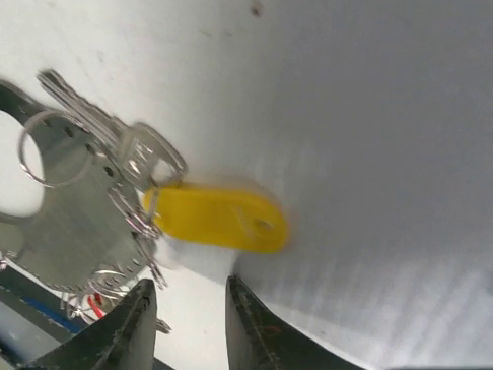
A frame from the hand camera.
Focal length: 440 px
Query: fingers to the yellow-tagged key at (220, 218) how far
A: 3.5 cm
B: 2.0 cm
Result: A: 3.5 cm
